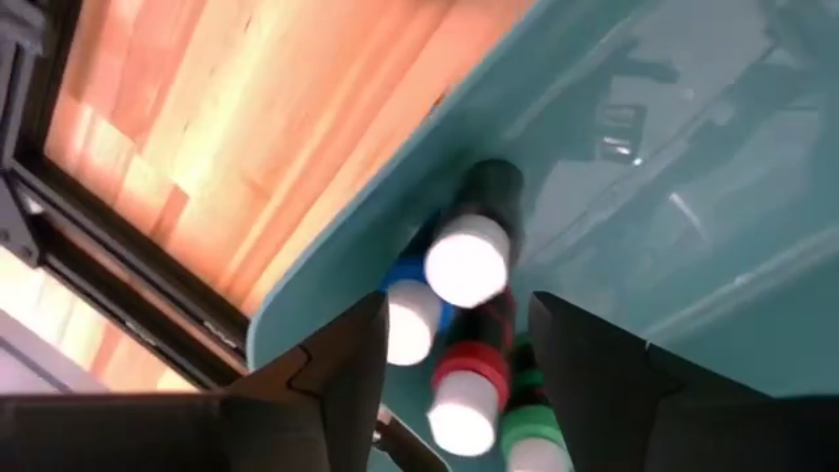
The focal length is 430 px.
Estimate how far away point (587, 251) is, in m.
0.226
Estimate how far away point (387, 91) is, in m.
0.219
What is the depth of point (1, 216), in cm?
29.7
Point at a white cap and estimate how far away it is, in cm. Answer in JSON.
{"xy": [467, 257], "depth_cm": 13.1}
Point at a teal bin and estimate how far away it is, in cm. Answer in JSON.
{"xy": [653, 104], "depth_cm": 19.0}
